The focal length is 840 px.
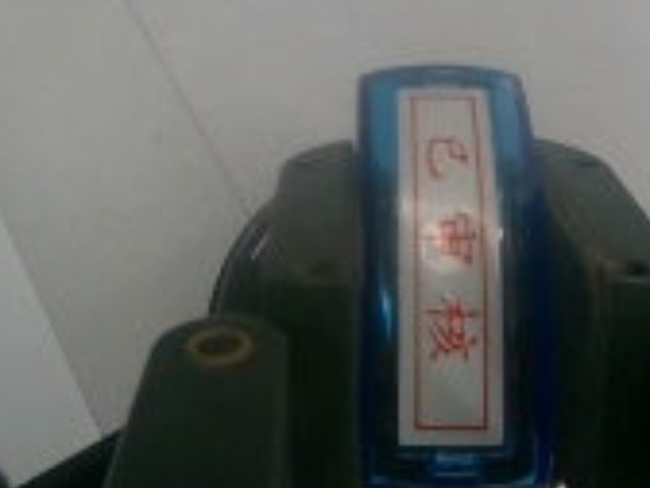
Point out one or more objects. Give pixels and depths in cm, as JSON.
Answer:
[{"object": "blue stamp", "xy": [446, 284], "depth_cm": 8.5}]

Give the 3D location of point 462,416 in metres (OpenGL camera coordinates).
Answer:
(0.014, -0.017, -0.084)

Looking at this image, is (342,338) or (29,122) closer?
(342,338)

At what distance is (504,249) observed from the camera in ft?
0.28

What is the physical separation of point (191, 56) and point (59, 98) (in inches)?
1.03

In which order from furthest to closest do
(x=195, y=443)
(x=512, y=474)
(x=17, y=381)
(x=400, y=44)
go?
(x=400, y=44)
(x=17, y=381)
(x=512, y=474)
(x=195, y=443)

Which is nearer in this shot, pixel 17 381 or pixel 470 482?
pixel 470 482

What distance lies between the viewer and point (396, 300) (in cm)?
8.5

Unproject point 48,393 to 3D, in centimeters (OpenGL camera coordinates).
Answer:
(-4.6, -2.5, -14.6)

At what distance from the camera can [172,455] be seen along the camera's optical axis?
60mm

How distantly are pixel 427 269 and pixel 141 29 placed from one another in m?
0.10

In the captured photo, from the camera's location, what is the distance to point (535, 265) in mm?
86

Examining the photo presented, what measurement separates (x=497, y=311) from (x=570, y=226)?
0.44 inches

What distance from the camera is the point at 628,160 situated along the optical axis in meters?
0.16

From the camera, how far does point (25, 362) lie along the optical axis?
14.7cm

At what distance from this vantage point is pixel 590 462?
0.08 metres

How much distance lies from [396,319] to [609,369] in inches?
0.83

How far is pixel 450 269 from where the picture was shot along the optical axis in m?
0.09
